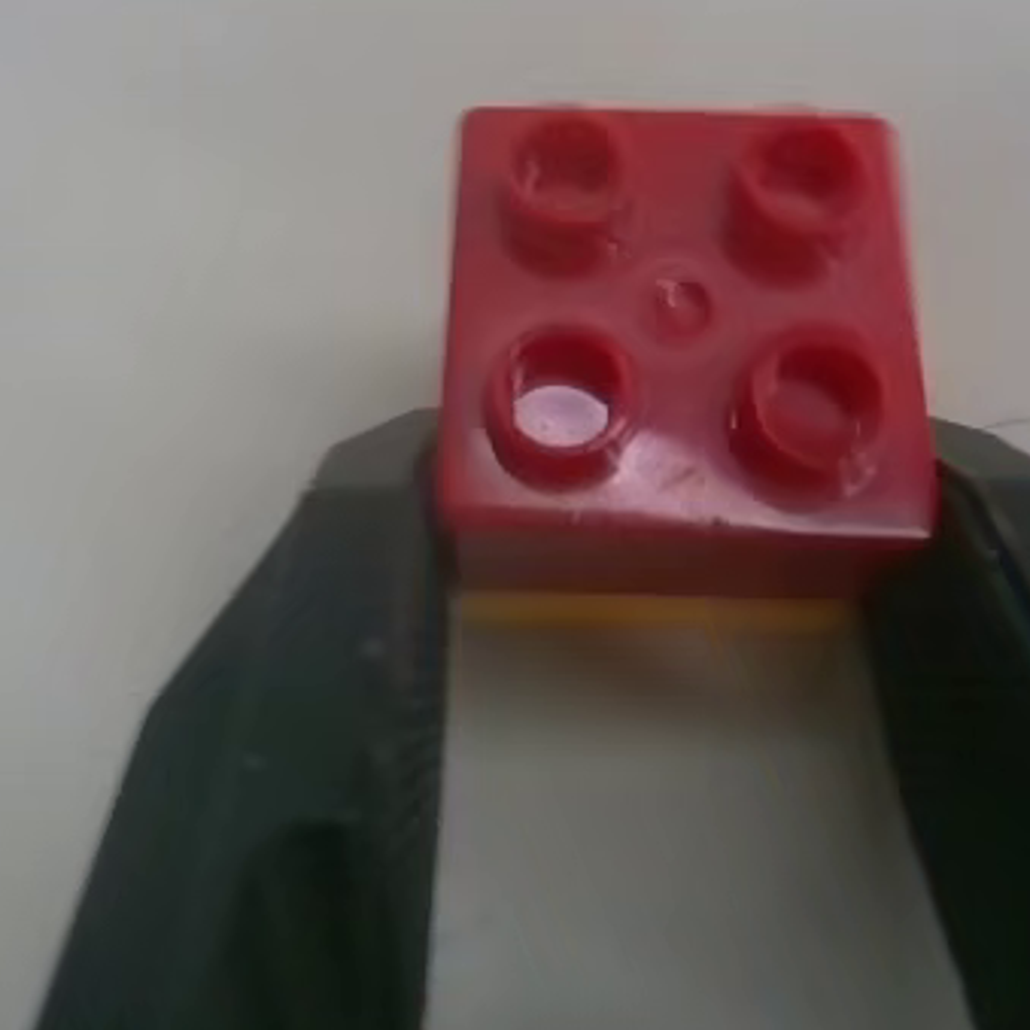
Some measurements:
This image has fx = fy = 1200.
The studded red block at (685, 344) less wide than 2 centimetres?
No.
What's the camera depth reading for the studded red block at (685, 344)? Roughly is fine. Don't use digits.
Eight centimetres.
